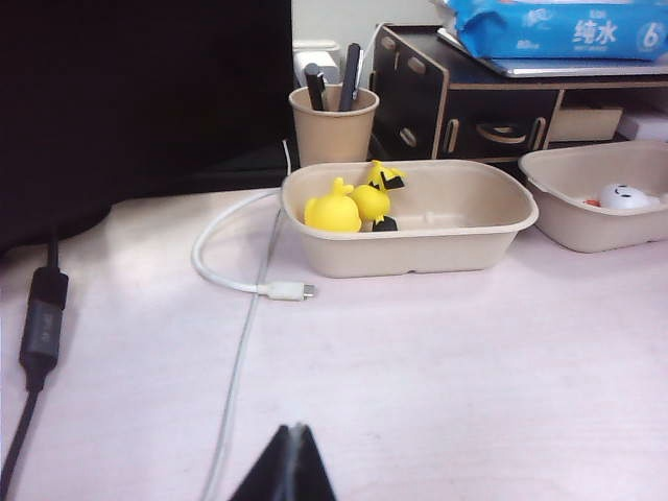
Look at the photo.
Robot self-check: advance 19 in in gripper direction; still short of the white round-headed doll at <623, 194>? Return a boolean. False
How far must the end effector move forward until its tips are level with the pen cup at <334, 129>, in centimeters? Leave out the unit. 30.7
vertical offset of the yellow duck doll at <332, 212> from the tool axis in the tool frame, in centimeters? down: 5.6
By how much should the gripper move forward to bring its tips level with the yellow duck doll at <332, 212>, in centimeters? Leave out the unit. 23.7
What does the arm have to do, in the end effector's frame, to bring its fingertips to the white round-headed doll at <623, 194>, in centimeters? right: 22.7; down: 6.3; forward: 28.7
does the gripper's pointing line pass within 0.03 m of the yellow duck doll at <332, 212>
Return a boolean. False
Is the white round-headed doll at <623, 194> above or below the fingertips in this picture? Above
